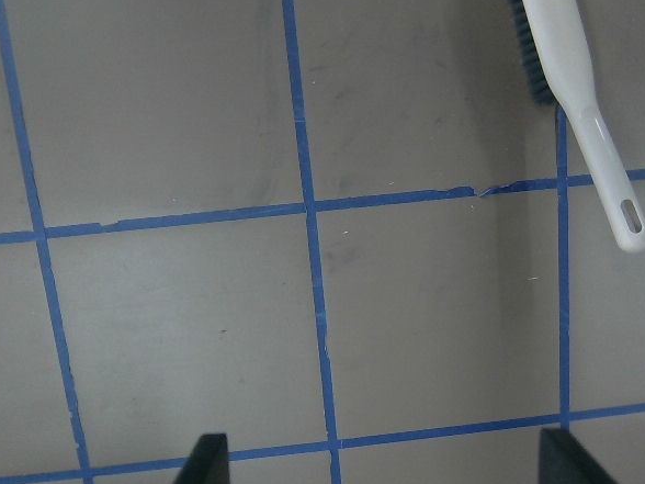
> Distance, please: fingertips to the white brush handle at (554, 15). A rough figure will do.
Roughly 0.38 meters.
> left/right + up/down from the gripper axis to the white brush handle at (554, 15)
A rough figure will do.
Right 0.15 meters, then up 0.23 meters.
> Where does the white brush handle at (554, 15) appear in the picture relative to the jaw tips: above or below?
Above.
